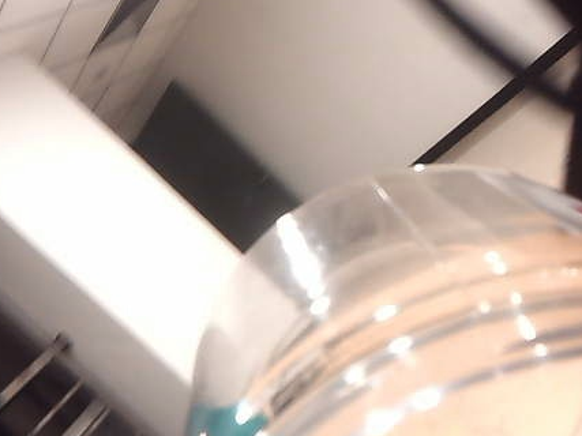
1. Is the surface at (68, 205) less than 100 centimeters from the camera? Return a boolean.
False
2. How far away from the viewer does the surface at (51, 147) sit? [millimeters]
2809 millimeters.
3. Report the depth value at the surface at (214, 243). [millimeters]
3313 millimeters.
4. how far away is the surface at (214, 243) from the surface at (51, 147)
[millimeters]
964 millimeters.
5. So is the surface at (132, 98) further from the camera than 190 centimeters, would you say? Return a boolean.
True
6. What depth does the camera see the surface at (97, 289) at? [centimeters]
272.5 centimeters.
